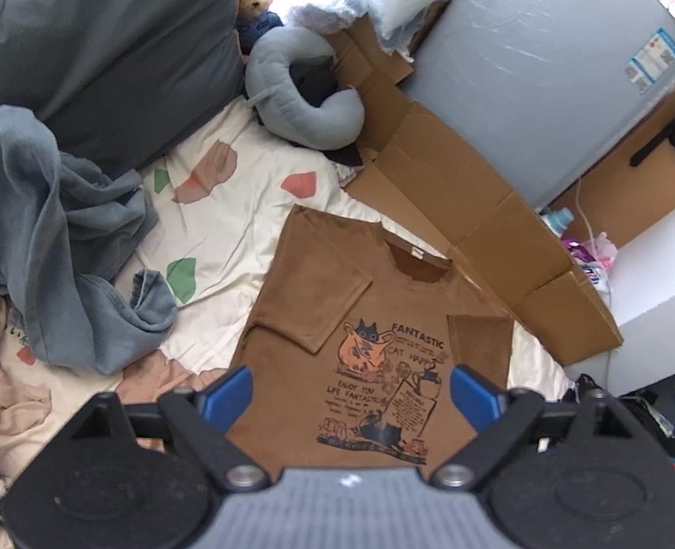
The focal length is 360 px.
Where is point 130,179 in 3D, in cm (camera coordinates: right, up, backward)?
(-31.4, 14.6, -45.7)

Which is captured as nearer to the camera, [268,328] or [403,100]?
[268,328]

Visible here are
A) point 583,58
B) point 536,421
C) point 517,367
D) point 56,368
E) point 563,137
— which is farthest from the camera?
point 517,367

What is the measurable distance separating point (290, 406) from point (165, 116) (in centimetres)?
50.2

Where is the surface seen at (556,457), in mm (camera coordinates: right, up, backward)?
(45, -38, -56)

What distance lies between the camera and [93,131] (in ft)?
1.34

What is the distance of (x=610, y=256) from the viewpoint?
72.2 centimetres

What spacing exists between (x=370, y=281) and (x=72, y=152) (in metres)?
0.55

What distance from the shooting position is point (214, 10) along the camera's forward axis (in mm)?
439

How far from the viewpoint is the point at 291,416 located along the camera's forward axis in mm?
474

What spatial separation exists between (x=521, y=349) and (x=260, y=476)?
796mm

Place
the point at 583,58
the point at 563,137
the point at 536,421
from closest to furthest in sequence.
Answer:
1. the point at 536,421
2. the point at 583,58
3. the point at 563,137

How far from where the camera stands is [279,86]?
0.56m

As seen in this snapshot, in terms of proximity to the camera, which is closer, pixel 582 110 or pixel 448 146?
pixel 582 110

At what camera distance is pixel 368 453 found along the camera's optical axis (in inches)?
19.14

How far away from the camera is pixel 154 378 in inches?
16.88

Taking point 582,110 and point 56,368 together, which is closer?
point 56,368

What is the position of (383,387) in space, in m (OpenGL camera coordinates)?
(0.074, -0.182, -0.550)

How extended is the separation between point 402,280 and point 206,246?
14.34 inches

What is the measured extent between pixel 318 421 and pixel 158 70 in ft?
1.94

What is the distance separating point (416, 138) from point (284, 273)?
440mm

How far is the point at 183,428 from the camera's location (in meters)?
0.07

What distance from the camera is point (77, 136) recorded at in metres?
0.39
